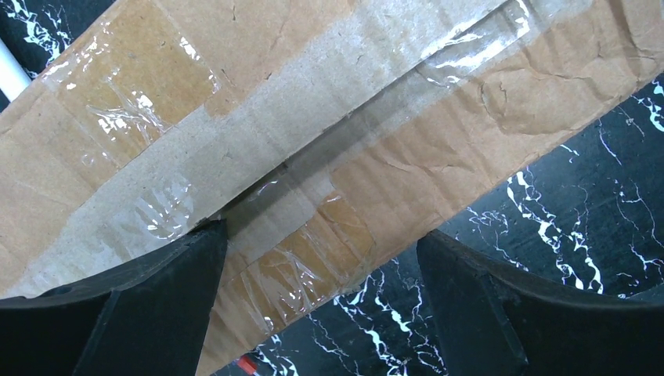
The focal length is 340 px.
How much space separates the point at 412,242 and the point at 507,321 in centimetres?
5.2

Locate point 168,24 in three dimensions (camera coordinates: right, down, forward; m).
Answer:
(-0.051, -0.054, 0.109)

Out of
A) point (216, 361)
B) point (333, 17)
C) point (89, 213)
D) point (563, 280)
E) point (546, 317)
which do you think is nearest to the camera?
point (546, 317)

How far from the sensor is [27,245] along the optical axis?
0.136 meters

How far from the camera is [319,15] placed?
0.340ft

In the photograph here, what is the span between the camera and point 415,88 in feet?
0.362

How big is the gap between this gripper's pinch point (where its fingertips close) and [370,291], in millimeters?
228

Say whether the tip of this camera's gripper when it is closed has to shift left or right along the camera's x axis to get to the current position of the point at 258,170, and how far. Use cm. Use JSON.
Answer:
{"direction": "left", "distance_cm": 2.1}

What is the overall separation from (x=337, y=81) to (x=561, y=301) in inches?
3.26

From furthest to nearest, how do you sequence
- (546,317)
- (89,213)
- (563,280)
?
(563,280) → (89,213) → (546,317)

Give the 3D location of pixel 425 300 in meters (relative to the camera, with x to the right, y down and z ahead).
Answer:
(0.104, 0.113, 0.351)

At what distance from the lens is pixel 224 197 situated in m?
0.122

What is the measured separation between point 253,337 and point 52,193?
3.84 inches

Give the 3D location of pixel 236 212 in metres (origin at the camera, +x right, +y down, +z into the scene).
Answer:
(-0.034, 0.008, 0.130)

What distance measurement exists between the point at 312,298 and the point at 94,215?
0.090 meters

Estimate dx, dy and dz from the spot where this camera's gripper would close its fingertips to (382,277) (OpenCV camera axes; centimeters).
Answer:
(6.1, 7.2, 20.0)

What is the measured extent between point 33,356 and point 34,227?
0.348 feet

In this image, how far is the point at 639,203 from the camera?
311 millimetres

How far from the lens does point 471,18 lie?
0.101 meters

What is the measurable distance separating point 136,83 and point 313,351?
1.125 feet

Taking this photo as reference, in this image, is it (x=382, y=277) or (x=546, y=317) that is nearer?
(x=546, y=317)

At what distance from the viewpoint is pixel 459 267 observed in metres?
0.102

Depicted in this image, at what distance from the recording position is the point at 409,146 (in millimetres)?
117

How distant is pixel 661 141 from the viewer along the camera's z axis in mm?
298

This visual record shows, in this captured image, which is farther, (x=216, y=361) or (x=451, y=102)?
(x=216, y=361)

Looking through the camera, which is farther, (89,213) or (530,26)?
(89,213)

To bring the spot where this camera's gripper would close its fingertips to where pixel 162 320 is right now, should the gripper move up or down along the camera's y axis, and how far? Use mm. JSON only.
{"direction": "down", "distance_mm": 18}
